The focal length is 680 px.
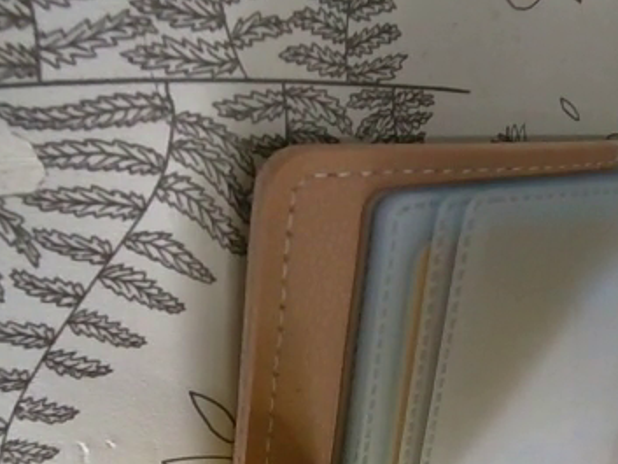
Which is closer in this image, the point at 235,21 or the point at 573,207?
the point at 235,21

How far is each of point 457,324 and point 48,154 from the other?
5.5 centimetres

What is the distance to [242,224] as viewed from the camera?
7.7cm

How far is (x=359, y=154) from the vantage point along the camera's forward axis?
0.253ft

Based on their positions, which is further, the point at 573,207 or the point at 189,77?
the point at 573,207

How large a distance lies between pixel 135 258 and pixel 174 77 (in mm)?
19

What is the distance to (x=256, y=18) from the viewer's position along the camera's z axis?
7.1 cm

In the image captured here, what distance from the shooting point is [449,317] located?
8.8cm

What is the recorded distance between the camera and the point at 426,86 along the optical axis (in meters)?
0.086

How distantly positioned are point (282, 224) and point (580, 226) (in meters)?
0.047

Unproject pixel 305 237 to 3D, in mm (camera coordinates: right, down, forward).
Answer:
(0, 1, 76)

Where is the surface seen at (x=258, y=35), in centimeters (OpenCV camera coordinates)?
(-0.5, -2.0, 7.2)

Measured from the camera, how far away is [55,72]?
6.2 centimetres

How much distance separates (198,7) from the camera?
0.223 feet

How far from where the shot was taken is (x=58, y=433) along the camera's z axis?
0.237ft

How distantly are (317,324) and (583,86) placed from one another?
55 mm

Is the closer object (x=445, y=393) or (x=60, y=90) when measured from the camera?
(x=60, y=90)

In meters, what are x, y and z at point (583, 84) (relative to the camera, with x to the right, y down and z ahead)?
(0.040, -0.021, 0.102)

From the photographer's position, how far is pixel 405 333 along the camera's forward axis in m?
0.085

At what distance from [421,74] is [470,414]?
0.156ft
